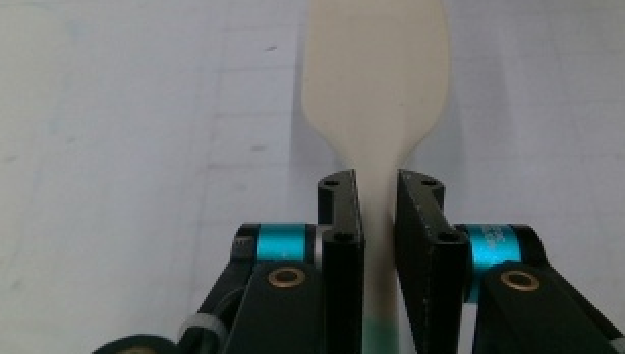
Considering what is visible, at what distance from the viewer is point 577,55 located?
0.175m

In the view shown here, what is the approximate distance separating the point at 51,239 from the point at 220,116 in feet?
0.249

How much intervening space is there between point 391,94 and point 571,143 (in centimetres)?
7.8

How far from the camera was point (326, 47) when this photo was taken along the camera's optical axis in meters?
0.145

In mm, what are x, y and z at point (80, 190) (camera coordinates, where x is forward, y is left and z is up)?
(171, 88, -5)

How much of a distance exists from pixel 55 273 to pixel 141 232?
31mm

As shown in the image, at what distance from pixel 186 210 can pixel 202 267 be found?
0.023m

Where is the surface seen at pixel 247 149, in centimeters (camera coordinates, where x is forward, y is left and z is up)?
(17.1, 2.5, 1.0)

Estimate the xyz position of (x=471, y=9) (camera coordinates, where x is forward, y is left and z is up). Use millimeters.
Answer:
(192, -70, 74)

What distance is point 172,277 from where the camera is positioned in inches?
5.89

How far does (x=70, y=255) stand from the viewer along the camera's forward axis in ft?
0.519

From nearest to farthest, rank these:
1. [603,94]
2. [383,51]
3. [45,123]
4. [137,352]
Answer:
[137,352] < [383,51] < [603,94] < [45,123]

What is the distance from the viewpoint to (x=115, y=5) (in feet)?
0.718

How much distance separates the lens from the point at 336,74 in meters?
0.137

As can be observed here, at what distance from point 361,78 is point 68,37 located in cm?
15.5

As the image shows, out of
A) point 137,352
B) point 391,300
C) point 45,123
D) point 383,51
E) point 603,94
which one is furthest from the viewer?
point 45,123

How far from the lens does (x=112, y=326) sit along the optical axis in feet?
0.473

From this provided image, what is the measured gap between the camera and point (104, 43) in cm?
20.7

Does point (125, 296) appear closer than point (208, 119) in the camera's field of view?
Yes

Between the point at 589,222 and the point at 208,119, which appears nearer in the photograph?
the point at 589,222

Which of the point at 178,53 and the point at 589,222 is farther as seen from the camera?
the point at 178,53

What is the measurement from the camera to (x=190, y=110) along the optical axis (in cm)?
18.3

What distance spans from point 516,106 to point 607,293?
7.4cm
